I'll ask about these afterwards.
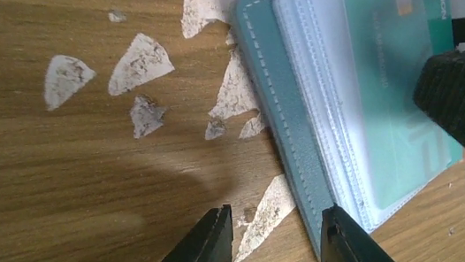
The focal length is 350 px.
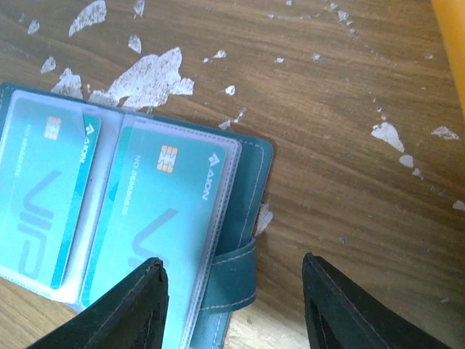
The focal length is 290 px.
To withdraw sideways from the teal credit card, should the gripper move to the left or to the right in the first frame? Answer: left
